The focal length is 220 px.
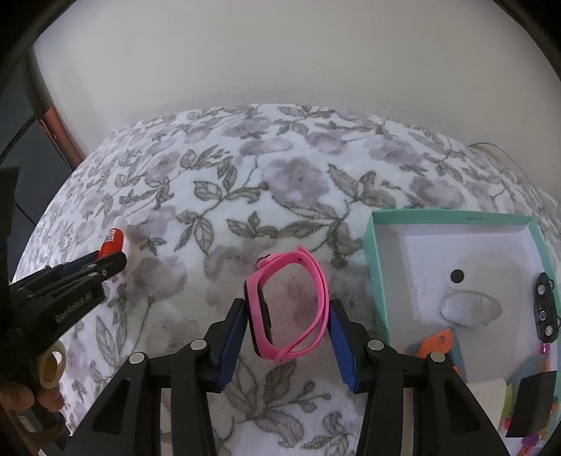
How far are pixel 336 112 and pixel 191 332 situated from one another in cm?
34.0

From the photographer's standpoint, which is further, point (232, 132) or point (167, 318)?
point (232, 132)

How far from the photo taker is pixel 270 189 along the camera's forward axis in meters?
0.20

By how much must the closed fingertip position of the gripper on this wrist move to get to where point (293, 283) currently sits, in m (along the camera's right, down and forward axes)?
(0.005, -0.010, 0.024)

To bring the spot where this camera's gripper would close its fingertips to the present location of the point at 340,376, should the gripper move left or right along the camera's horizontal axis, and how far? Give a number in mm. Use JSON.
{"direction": "right", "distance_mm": 34}

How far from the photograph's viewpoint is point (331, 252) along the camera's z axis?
0.532 feet

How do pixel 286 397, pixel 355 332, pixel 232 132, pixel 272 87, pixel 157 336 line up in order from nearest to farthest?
1. pixel 355 332
2. pixel 286 397
3. pixel 157 336
4. pixel 232 132
5. pixel 272 87

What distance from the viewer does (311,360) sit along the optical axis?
0.408 ft

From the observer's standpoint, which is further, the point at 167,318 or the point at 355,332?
the point at 167,318

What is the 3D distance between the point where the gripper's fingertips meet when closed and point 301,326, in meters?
0.02

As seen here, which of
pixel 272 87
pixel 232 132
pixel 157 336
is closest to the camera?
pixel 157 336

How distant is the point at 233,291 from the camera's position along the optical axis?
155 millimetres

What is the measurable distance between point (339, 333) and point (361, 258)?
0.258 ft

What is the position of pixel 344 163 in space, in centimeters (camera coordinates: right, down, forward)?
(6.4, -8.9, 21.3)

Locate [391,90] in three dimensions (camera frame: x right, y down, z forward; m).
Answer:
(0.171, -0.251, 0.245)

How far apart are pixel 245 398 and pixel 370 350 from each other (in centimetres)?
9.4

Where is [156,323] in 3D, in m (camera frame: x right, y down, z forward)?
(-0.105, 0.062, 0.146)

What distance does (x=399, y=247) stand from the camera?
153 millimetres

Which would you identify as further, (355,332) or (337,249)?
(337,249)

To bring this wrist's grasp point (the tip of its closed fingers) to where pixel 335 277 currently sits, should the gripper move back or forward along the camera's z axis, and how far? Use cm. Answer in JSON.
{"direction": "forward", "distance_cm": 2.2}

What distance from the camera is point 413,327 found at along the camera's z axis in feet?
0.40

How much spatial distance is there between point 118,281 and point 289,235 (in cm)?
18.0

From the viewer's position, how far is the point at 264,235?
0.18 metres

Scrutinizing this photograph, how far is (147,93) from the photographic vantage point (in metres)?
0.38

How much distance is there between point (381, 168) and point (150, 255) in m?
0.25

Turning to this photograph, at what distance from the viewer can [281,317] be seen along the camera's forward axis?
141 mm

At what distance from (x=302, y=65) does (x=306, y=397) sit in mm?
425
